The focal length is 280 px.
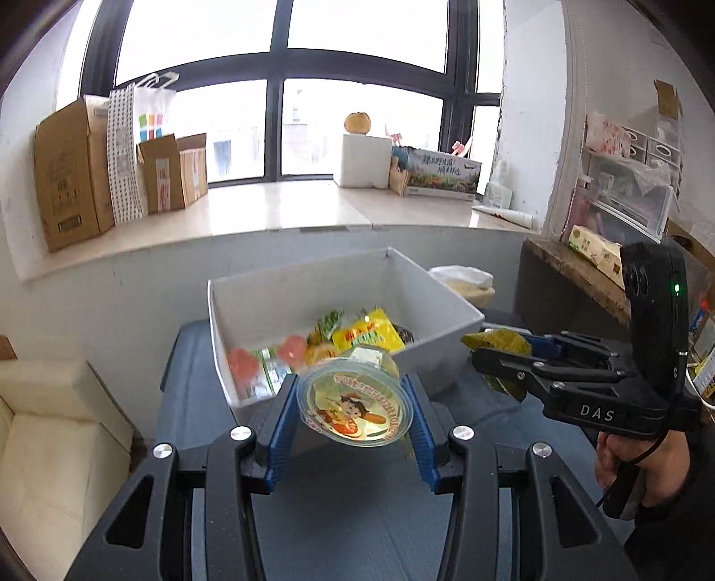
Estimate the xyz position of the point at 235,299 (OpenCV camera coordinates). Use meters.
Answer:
(-0.158, -0.014, 0.349)

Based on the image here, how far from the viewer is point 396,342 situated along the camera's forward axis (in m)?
0.355

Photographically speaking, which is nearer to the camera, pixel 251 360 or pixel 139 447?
pixel 251 360

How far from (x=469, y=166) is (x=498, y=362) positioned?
0.878 m

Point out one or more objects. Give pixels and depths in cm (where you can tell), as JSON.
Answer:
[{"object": "clear jelly cup", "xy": [355, 409]}, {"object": "yellow packet", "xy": [368, 335], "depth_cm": 37.1}, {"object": "white box", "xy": [440, 352], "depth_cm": 28.4}, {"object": "cream sofa", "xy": [48, 447]}]

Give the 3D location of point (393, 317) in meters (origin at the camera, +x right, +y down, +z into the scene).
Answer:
(0.070, 0.013, 0.464)

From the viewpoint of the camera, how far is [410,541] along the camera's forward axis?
7.50 inches

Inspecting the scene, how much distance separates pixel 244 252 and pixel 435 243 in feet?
1.296

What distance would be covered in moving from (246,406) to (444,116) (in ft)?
3.996

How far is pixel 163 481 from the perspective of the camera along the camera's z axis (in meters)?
0.049

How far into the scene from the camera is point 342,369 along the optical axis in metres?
0.097

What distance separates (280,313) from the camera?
15.51 inches

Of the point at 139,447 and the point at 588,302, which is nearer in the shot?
the point at 139,447

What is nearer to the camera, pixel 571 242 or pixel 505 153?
pixel 571 242

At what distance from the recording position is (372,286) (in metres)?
0.453

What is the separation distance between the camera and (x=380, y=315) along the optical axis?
390mm

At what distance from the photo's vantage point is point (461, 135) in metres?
0.909

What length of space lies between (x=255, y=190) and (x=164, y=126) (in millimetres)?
419
